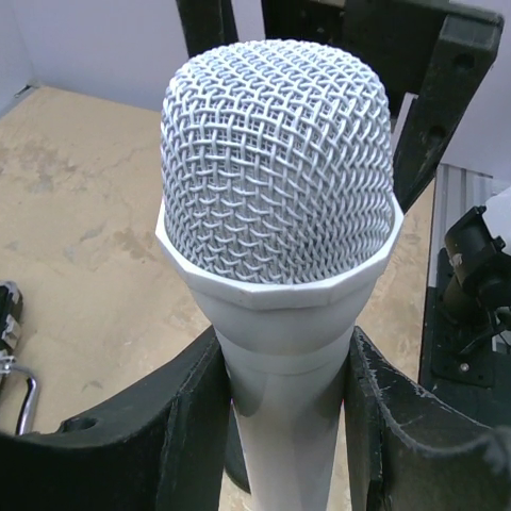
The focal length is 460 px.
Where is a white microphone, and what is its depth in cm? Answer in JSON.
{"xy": [281, 215], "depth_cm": 7.2}
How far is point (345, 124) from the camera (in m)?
0.073
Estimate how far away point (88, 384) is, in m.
0.469
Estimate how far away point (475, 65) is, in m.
0.170
